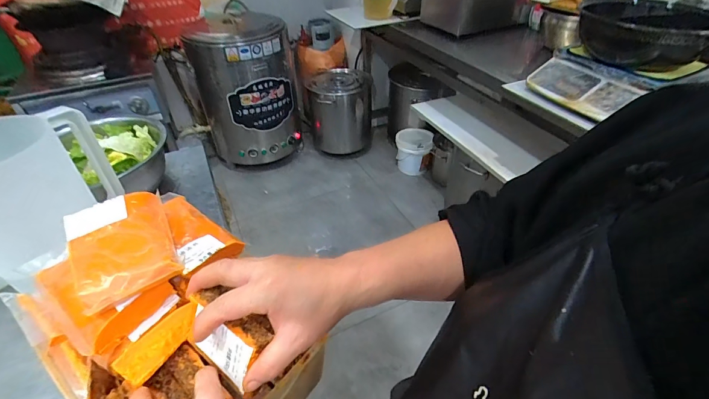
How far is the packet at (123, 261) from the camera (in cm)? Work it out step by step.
Opposite edges: (70, 267), (170, 229)
Physical size ~ 10.9 cm
Size in the image = sqrt((170 - 70)**2 + (267 - 229)**2) = 107 px
Focal length ~ 350 px
Distance = focal length * physical size / size in the image = 350 * 10.9 / 107 = 35.7 cm
